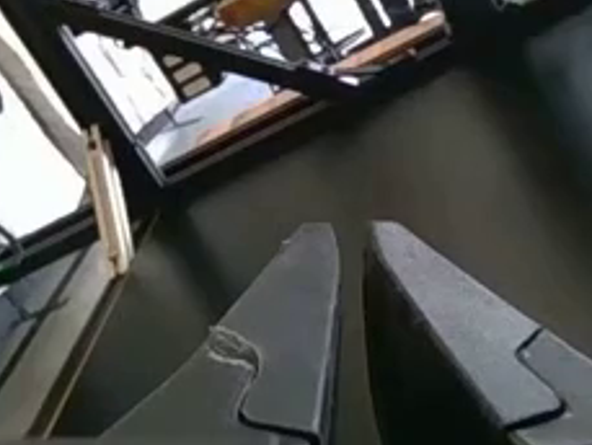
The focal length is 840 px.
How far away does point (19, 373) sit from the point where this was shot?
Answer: 322.5 cm
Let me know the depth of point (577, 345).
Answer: 37.2 cm
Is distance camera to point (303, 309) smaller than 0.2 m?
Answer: yes
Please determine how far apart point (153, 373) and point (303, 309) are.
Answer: 49.2 cm
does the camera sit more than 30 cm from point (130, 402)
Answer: yes
